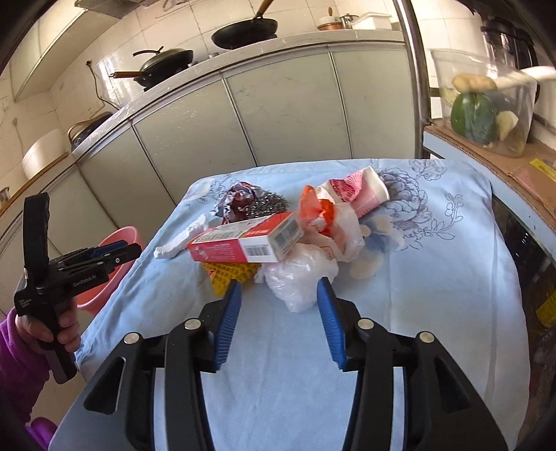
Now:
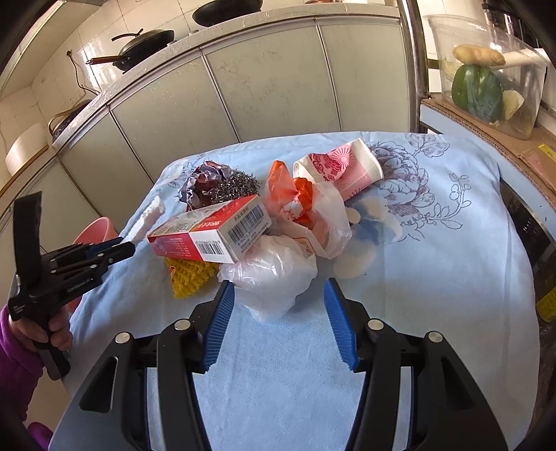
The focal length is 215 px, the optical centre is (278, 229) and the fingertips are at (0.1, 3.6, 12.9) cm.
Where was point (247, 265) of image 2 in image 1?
[286, 264]
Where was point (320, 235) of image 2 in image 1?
[339, 244]
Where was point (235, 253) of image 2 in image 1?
[279, 255]
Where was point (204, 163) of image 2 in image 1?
[239, 183]
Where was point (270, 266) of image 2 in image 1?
[305, 265]
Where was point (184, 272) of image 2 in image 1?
[224, 274]
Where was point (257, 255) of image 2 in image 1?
[294, 257]
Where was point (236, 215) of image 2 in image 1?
[280, 226]
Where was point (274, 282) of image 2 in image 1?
[308, 277]
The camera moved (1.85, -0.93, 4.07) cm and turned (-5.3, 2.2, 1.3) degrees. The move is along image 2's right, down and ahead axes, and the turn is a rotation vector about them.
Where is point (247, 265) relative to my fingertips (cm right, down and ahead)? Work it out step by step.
In image 1: (286, 264)
Lens distortion: small
Corrected for the turn = (286, 264) rotated by (5.3, -2.2, -1.3) degrees = (278, 244)
Disparity in x = 278 - 247 = 31 px
Pixels from centre = 278 - 278 = 0 px
Depth = (focal length * move right - pixels from centre * move ahead) / disparity = (215 * 1.85 - 0 * 4.07) / 31 = (397.75 - 0) / 31 = 397.75 / 31 = 12.8 cm
Right of the camera = (x - centre x) * depth / focal length = (247 - 278) * 12.8 / 215 = -1.8 cm
Down from the camera = (y - centre y) * depth / focal length = (265 - 229) * 12.8 / 215 = 2.1 cm
Offset = (right, down, depth) - fingertips = (-1.8, 2.1, 12.8) - (0.1, 3.6, 12.9) = (-1.9, -1.5, -0.1) cm
Between the fingers? maybe
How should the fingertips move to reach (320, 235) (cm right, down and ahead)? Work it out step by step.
In image 1: (339, 244)
Lens distortion: small
Corrected for the turn = (339, 244) rotated by (5.3, -2.2, -1.3) degrees = (330, 223)
Disparity in y = 223 - 235 = -12 px
Pixels from centre = 223 - 229 = -6 px
Depth = (focal length * move down - pixels from centre * move ahead) / disparity = (215 * (-0.93) - (-6) * 4.07) / (-12) = (-199.95 - (-24.42)) / (-12) = -175.53 / (-12) = 14.6 cm
Right of the camera = (x - centre x) * depth / focal length = (320 - 278) * 14.6 / 215 = 2.9 cm
Down from the camera = (y - centre y) * depth / focal length = (235 - 229) * 14.6 / 215 = 0.4 cm
Offset = (right, down, depth) - fingertips = (2.9, 0.4, 14.6) - (0.1, 3.6, 12.9) = (2.8, -3.2, 1.7) cm
Between the fingers? no
